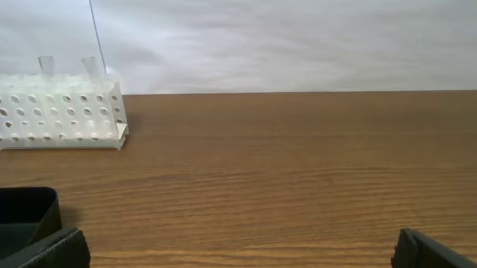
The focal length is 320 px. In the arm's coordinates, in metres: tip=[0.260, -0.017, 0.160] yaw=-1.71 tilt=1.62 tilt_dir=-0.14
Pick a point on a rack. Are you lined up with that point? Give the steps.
Rack: at (50, 113)
Where the gripper would land if lowered vertically: below the picture
Offset right in the picture ≈ -0.274 m
Offset up in the picture ≈ 0.300 m
Picture right, in the arm's axes = (cos(yaw), sin(yaw)) = (cos(-1.71), sin(-1.71)) = (-0.139, -0.990)
Picture up, in the arm's axes = (-sin(yaw), cos(yaw)) = (0.990, -0.139)
Move = offset right × picture right + offset up × picture up = -0.274 × (-0.139, -0.990) + 0.300 × (0.990, -0.139) = (0.335, 0.230) m
Target = tip + move = (0.260, -0.017) + (0.335, 0.230) = (0.595, 0.213) m
Length of the move = √(0.335² + 0.230²) = 0.406 m
Lined up (within 0.02 m)? 0.406 ≥ 0.02, so no
